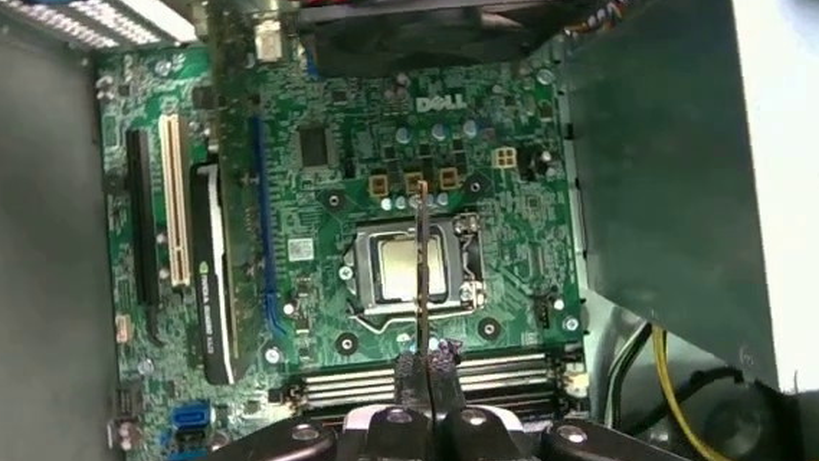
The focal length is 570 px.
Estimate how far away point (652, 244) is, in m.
0.232
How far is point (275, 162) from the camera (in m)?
0.302
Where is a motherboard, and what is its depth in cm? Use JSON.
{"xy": [262, 177], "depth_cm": 29.4}
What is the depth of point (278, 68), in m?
0.305
